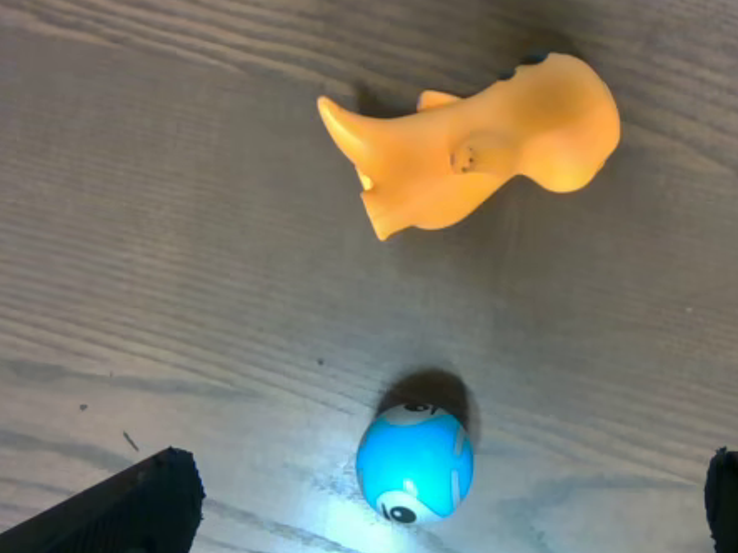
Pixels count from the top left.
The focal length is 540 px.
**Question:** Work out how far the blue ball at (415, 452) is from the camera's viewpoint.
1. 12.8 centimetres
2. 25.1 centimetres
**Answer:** 2.

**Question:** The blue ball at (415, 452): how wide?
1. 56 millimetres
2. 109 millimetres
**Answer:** 1.

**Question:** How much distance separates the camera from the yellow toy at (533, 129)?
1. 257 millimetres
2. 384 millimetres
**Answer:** 1.

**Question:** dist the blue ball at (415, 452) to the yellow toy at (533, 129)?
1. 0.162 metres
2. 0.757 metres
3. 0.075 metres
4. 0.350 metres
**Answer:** 1.

